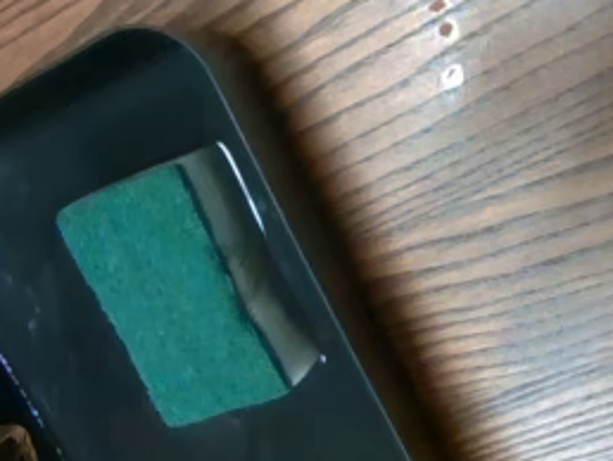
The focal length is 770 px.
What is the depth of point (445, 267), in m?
0.277
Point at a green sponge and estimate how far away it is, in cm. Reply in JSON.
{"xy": [138, 241], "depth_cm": 26.4}
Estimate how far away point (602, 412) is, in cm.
28.1
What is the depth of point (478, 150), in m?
0.261
